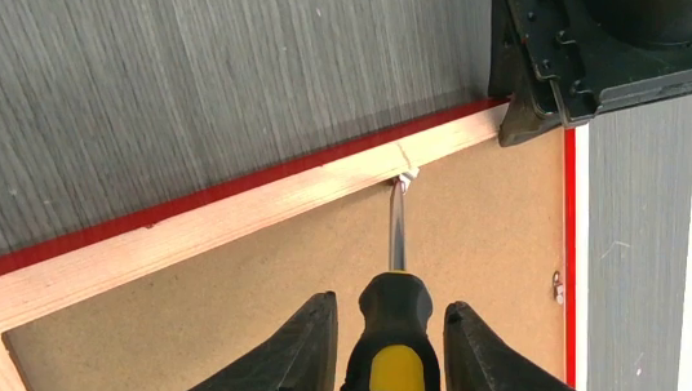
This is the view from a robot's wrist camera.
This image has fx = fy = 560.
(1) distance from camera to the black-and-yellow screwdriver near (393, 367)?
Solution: ~0.112 m
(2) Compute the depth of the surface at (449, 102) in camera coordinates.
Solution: ~0.289 m
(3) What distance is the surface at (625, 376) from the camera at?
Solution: ~0.496 m
